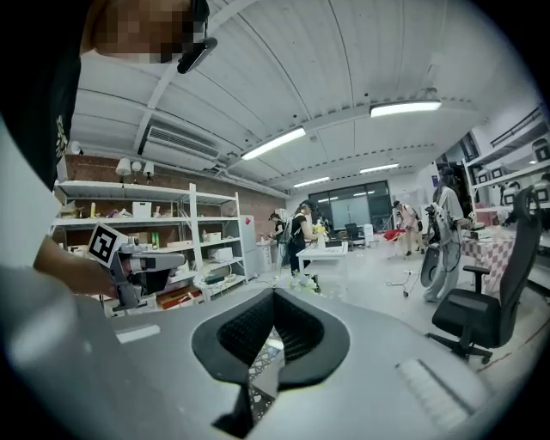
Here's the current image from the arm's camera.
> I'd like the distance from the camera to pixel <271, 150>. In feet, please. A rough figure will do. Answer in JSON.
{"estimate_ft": 9}
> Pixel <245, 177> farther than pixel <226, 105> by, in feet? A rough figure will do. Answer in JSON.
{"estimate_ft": 9}
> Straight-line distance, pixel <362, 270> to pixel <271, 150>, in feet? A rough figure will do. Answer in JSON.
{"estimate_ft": 11}
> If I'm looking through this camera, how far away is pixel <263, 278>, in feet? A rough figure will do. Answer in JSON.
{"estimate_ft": 9}
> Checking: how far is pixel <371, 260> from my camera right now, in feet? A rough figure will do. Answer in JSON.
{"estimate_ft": 9}
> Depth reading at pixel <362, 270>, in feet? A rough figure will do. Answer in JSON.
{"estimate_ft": 8}
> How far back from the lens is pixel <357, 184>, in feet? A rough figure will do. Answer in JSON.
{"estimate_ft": 14}
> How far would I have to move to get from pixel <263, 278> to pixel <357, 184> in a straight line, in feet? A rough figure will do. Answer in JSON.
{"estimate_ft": 15}
